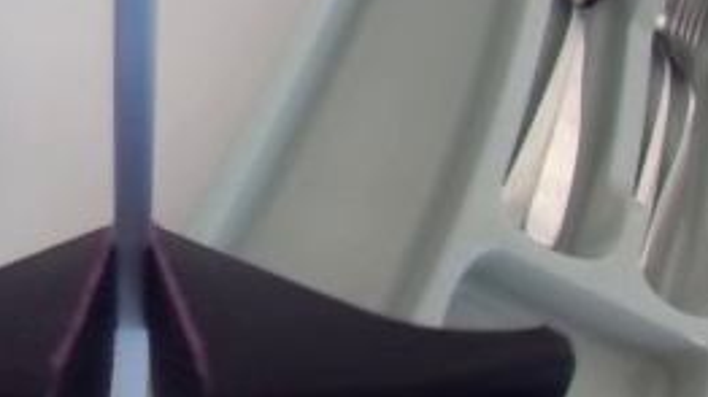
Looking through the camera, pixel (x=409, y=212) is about 260 millimeters away.
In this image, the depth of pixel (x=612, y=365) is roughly 234 millimeters.
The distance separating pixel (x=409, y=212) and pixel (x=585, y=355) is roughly 98 millimeters.
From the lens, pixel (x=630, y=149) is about 258 millimeters away.
